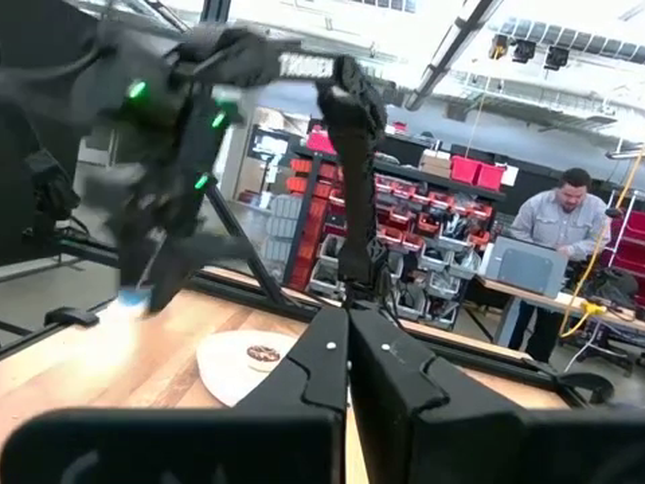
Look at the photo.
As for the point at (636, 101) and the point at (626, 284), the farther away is the point at (636, 101).
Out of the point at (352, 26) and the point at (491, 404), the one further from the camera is the point at (352, 26).
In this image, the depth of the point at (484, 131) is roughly 4.5 metres.
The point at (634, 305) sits 2.2 metres from the camera.
